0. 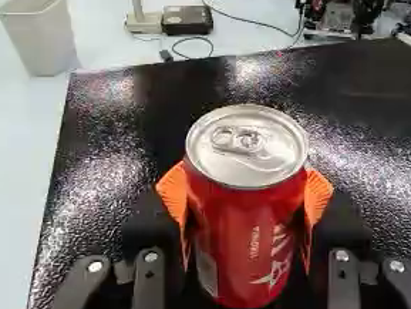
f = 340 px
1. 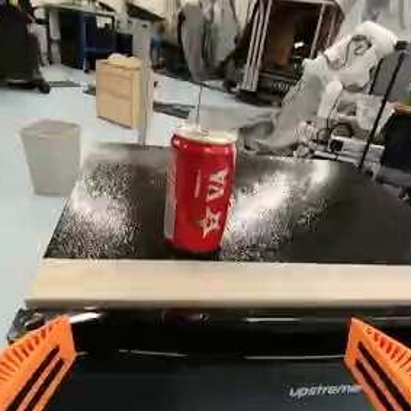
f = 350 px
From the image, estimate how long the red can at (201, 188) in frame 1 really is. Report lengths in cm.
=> 11.2cm
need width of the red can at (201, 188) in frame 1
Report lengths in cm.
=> 5.7cm
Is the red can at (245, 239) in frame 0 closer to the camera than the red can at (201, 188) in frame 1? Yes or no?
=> yes
